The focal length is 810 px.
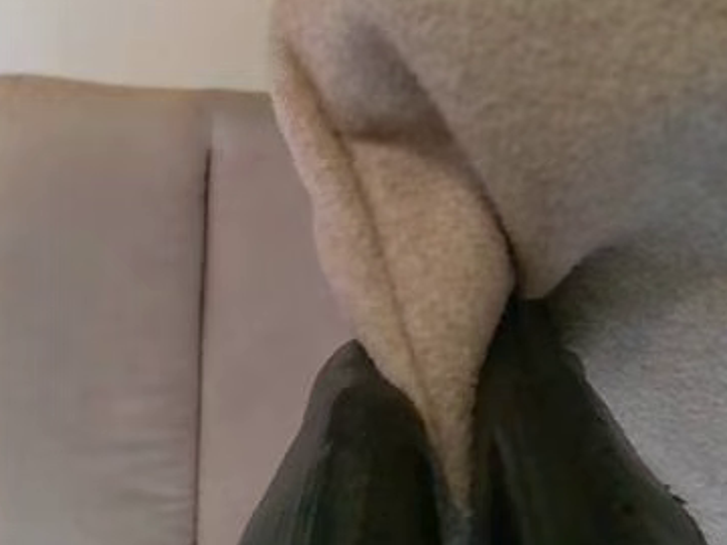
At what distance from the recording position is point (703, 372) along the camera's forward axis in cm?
9.5

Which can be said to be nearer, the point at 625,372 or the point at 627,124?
the point at 627,124

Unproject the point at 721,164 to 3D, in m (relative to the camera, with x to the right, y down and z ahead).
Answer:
(0.032, -0.010, 0.074)

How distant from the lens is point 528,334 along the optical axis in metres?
0.077

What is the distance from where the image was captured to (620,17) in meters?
0.068

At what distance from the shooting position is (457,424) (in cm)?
7.4

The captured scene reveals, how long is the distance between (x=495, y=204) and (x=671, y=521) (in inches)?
1.26

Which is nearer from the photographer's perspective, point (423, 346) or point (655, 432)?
point (423, 346)

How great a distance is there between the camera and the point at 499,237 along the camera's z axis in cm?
8.0

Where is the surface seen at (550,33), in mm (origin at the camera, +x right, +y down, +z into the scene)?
(16, -20, 70)

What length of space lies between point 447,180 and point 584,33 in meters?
0.019

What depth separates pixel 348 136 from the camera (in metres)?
0.081

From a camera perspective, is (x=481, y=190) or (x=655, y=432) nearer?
(x=481, y=190)

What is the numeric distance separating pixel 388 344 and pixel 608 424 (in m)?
0.021

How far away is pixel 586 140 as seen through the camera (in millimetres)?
74

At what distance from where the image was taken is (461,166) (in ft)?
0.258

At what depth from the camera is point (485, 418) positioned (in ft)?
0.236

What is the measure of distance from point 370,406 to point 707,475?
2.26 inches

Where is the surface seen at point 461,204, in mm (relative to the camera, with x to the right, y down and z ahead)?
(9, -6, 79)

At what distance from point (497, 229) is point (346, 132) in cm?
1.8
